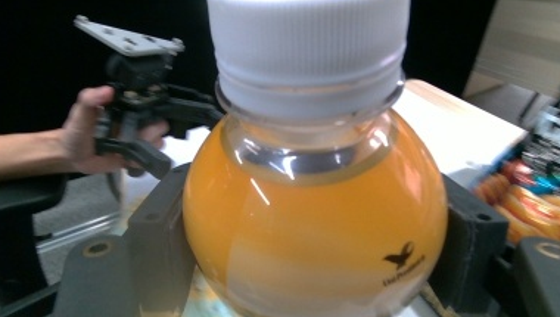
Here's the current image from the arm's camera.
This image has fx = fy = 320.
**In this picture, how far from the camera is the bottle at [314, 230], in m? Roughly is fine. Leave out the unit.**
0.06

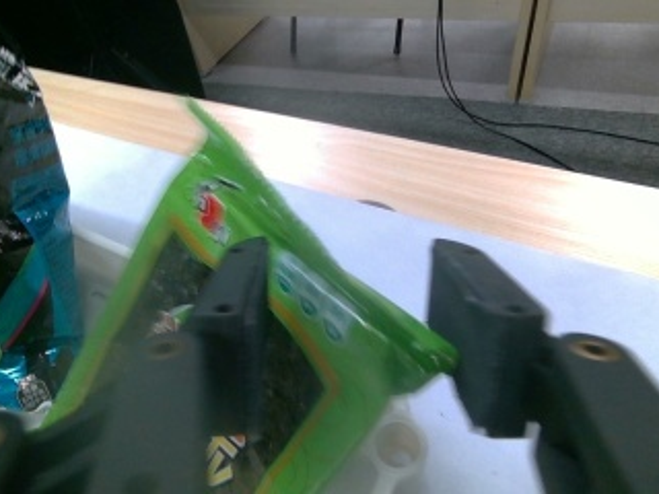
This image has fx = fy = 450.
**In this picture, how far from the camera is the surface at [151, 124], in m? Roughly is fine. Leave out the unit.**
0.34

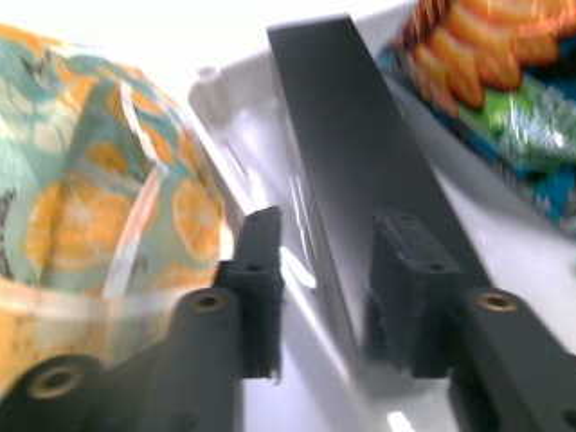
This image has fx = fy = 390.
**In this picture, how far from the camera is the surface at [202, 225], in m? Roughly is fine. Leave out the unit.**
0.19

